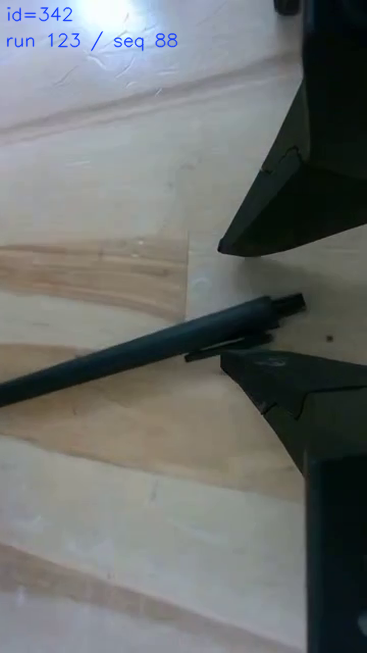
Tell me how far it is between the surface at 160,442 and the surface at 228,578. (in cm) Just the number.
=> 4.9
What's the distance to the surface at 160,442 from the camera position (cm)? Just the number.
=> 12.0
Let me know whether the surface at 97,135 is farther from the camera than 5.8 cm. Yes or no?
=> yes
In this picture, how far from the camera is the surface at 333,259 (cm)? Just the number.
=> 10.4
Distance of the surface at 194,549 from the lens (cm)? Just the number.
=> 11.3
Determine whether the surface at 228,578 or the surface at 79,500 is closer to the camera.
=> surface at 228,578
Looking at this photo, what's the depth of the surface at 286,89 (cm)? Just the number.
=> 11.1
